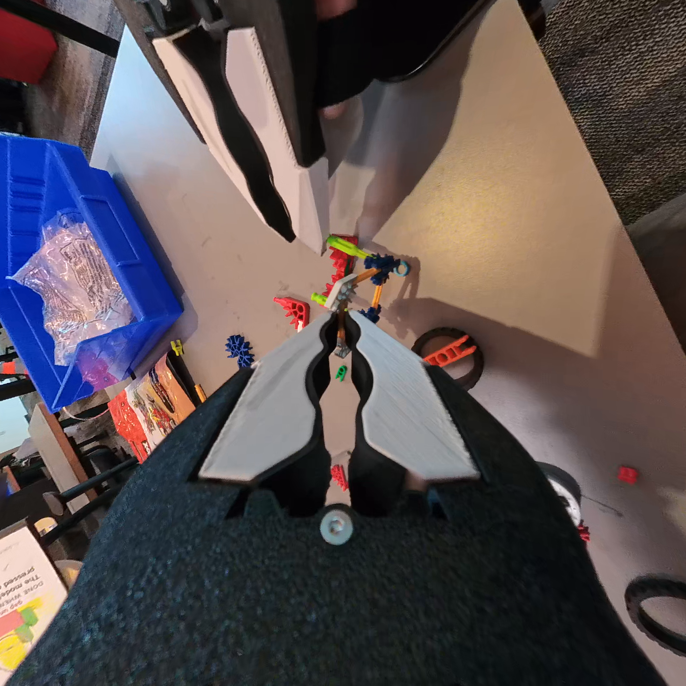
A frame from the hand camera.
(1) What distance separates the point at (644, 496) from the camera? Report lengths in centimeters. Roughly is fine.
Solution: 15 centimeters.
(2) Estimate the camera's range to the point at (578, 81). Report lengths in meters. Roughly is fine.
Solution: 0.60 meters.
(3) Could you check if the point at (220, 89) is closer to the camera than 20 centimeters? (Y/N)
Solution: Y.
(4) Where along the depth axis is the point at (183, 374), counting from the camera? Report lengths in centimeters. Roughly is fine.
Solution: 38 centimeters.
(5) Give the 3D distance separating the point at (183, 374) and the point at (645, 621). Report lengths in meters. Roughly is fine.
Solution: 0.46 meters.
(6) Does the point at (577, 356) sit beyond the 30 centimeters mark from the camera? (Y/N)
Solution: N.
